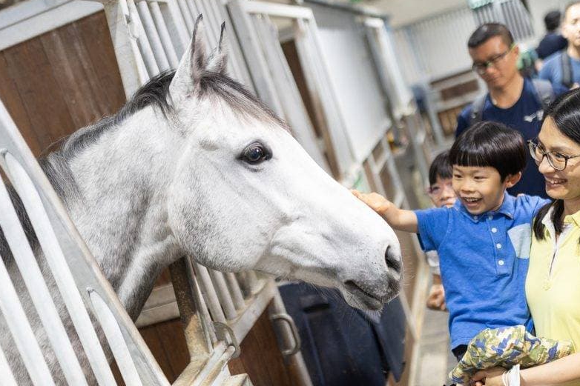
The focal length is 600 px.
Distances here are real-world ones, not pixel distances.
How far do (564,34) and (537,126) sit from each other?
4.55 ft

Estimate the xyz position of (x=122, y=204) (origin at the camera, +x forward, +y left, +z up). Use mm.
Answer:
(1364, 376, -27)

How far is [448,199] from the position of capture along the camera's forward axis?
2710 millimetres

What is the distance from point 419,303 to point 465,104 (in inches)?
270

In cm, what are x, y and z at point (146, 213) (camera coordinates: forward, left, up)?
(139, 33, -5)

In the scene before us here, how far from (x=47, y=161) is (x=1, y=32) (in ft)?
3.05

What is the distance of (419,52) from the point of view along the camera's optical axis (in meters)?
11.7

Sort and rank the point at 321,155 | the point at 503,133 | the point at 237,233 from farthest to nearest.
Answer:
the point at 321,155 → the point at 503,133 → the point at 237,233

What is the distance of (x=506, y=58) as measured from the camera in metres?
2.59

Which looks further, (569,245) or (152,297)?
(152,297)

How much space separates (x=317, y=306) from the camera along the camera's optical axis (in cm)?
225

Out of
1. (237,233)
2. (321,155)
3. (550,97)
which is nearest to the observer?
(237,233)

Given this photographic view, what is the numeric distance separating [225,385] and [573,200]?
1030 millimetres

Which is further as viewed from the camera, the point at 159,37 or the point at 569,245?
the point at 159,37

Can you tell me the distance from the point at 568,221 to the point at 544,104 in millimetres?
1185

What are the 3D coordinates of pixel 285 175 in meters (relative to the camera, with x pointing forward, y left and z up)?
(1.37, 0.01, 0.04)

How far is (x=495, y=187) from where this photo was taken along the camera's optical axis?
1807 mm

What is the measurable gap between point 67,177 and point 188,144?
0.90ft

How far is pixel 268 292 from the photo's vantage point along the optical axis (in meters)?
2.16

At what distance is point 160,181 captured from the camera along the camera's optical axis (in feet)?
4.51

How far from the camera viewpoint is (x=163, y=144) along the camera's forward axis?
4.47 feet

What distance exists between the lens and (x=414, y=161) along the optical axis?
23.4 ft
